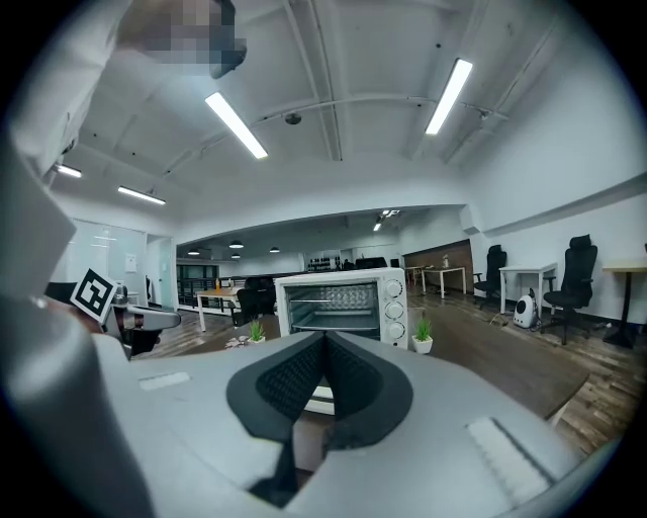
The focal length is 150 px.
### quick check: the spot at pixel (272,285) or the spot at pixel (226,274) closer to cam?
The spot at pixel (272,285).

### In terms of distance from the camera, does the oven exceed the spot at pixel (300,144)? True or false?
False.

